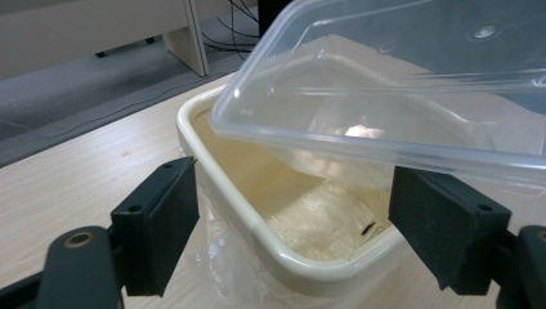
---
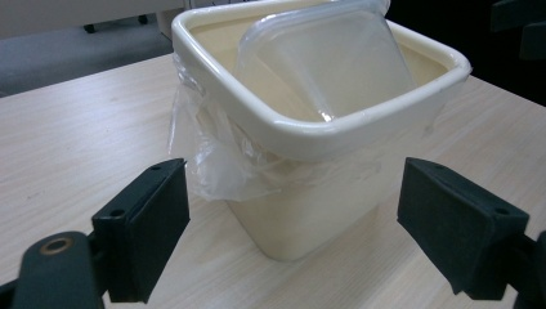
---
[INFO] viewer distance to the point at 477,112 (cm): 40.3
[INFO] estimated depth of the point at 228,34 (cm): 22.6
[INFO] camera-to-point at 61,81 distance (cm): 161.9
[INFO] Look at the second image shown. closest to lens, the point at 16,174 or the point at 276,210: point at 276,210
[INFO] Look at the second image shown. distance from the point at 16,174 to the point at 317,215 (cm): 30.5
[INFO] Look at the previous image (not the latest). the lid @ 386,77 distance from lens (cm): 17.8
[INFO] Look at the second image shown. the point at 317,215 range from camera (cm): 18.9
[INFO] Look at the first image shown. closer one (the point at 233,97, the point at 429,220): point at 429,220
